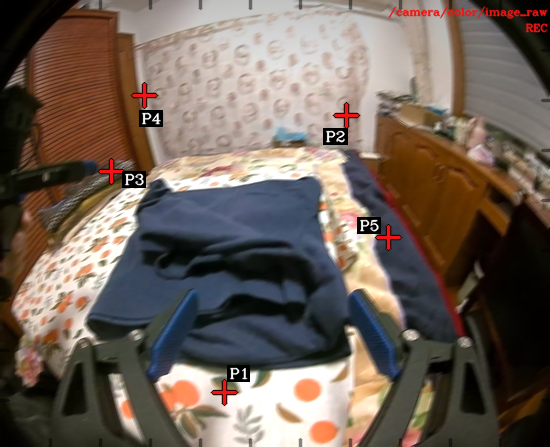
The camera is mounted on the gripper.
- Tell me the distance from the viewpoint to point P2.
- Approximately 161.1 cm.
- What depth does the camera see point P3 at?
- Approximately 41.1 cm.
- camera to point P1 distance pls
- Approximately 12.8 cm.
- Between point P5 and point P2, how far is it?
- Approximately 151.0 cm.
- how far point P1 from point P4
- Approximately 243.5 cm.
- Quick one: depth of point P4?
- Approximately 151.2 cm.
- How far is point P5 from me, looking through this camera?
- Approximately 59.8 cm.
